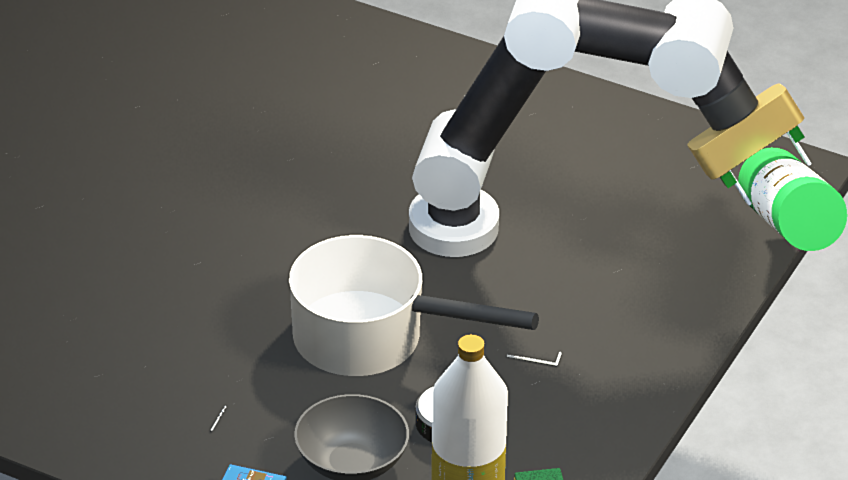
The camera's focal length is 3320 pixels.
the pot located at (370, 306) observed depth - 4.35 metres
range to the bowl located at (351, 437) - 4.16 metres
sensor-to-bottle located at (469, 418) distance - 3.86 metres
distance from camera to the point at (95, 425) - 4.18 metres
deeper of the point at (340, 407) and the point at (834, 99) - the point at (834, 99)
